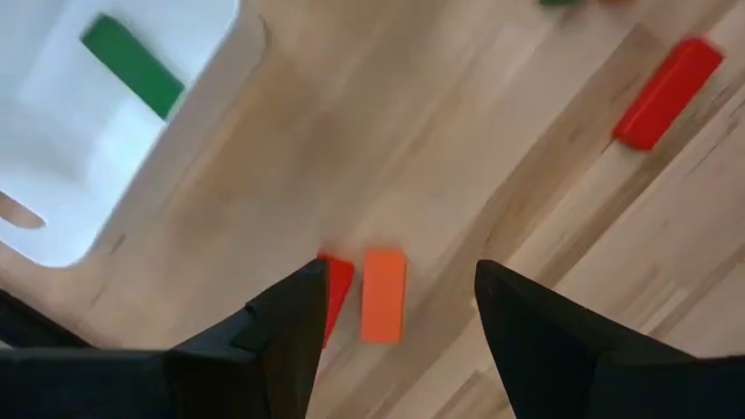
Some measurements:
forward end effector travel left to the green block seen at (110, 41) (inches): 6.7
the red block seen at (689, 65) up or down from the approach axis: up
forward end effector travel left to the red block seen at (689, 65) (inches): 6.6
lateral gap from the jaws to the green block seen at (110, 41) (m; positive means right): -0.185
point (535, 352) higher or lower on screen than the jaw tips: lower
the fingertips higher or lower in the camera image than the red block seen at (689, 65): lower
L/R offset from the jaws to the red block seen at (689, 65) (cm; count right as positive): +19.5
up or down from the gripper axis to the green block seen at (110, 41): up
